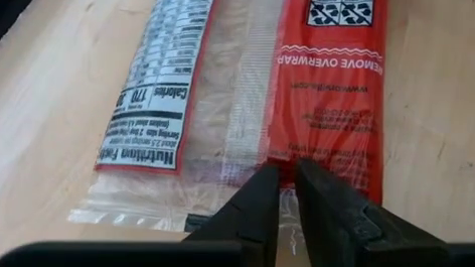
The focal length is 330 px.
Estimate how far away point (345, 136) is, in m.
0.08
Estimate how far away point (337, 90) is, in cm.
8.7
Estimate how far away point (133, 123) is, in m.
0.09
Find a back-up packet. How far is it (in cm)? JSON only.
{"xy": [252, 91], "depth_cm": 9.1}
